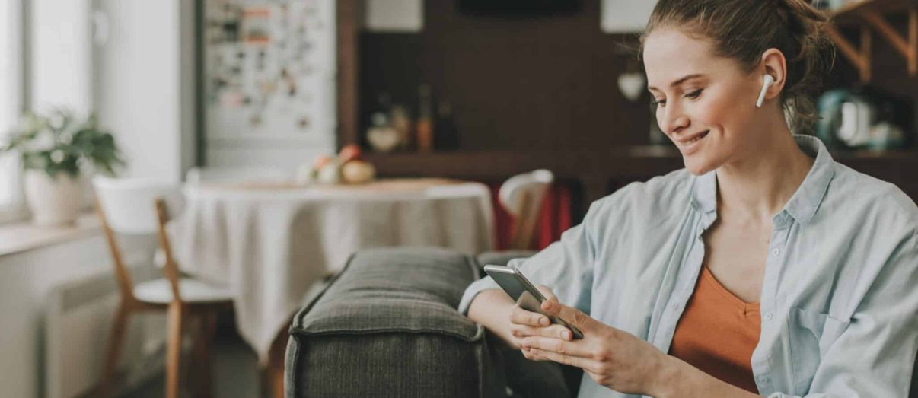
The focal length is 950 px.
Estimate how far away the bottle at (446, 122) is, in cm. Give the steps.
Edges: (446, 101), (446, 151)
Physical size ≈ 26.6 cm
Size in pixels = 151 − 101 = 50 px
Distance = focal length × physical size / size in pixels = 950 × 26.6 / 50 = 505.4 cm
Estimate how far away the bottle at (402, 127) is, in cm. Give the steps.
Edges: (398, 104), (405, 150)
Physical size ≈ 24.0 cm
Size in pixels = √((405 − 398)² + (150 − 104)²) = 47 px
Distance = focal length × physical size / size in pixels = 950 × 24.0 / 47 = 485.1 cm
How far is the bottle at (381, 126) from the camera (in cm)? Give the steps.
Edges: (377, 94), (393, 151)
Physical size ≈ 28.4 cm
Size in pixels = √((393 − 377)² + (151 − 94)²) = 59 px
Distance = focal length × physical size / size in pixels = 950 × 28.4 / 59 = 457.3 cm
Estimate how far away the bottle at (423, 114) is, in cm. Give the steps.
Edges: (424, 83), (424, 153)
Physical size ≈ 36.1 cm
Size in pixels = 153 − 83 = 70 px
Distance = focal length × physical size / size in pixels = 950 × 36.1 / 70 = 489.9 cm
